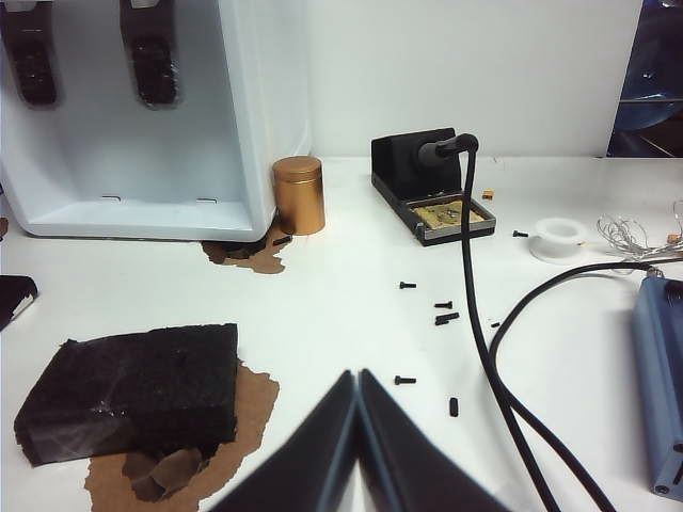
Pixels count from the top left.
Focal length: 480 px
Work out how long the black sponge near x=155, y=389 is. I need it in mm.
107 mm

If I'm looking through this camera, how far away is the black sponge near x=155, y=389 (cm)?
26.1 cm

